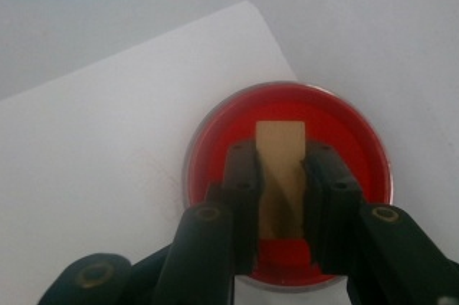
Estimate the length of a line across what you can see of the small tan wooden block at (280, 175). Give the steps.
True span ≈ 3.5 cm
Edges: (280, 121), (280, 238)
Span in pixels = 238 - 121 = 117 px
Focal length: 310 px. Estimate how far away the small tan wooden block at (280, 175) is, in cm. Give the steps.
Distance = focal length · true span / span in pixels = 310 · 3.5 / 117 = 9.3 cm
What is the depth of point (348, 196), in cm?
7.3
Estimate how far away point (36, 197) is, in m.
0.12
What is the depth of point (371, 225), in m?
0.07
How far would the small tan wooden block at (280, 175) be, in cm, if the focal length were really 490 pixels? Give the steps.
Distance = focal length · true span / span in pixels = 490 · 3.5 / 117 = 14.7 cm
